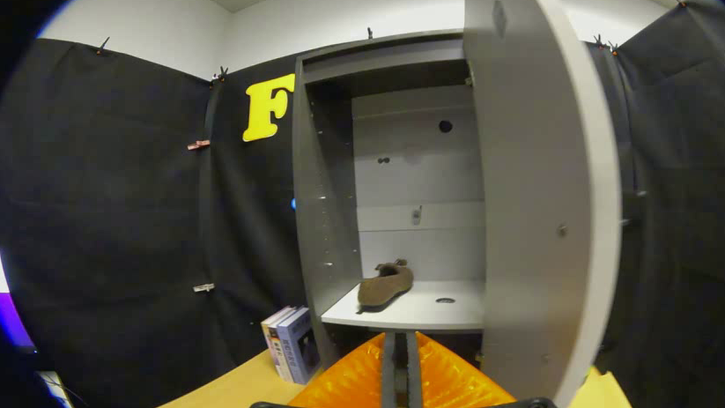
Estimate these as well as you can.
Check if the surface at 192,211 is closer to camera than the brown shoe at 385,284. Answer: no
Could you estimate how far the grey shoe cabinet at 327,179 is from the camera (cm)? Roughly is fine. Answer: 64
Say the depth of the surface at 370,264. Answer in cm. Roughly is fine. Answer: 81
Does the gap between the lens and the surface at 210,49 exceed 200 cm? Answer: no
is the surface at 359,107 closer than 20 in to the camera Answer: no
